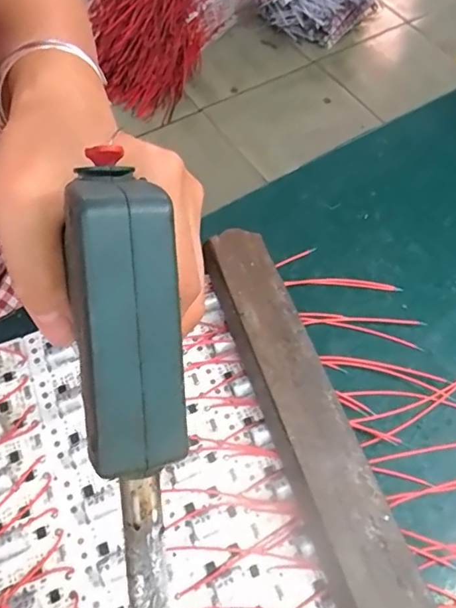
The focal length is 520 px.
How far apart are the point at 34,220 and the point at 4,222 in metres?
0.01

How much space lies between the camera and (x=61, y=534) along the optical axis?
9.53 inches

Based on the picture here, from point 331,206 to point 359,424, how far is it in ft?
0.47

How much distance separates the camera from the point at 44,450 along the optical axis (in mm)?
259

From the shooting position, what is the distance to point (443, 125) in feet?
1.21

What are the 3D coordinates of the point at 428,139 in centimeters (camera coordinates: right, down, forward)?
(14.5, -11.9, 36.2)

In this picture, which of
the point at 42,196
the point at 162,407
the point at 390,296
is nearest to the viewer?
the point at 162,407

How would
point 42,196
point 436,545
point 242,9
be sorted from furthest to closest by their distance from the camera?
point 242,9, point 436,545, point 42,196

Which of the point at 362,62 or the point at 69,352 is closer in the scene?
the point at 69,352

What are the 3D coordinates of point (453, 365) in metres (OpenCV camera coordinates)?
(0.123, 0.033, 0.282)

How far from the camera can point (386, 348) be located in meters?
0.29

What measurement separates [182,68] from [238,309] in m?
1.40

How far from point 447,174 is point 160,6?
126.9 cm

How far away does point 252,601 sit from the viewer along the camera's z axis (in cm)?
23.2

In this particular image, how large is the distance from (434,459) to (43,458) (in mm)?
188

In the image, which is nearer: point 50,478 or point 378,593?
point 378,593

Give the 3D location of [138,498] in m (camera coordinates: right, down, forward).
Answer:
(-0.027, 0.058, 0.164)

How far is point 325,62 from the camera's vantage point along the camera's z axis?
5.297 feet

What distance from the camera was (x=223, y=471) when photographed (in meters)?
0.26

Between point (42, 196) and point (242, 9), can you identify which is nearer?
point (42, 196)

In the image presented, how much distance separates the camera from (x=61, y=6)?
0.33 m

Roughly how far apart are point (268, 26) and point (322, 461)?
1732mm

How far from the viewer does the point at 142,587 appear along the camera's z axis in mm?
168
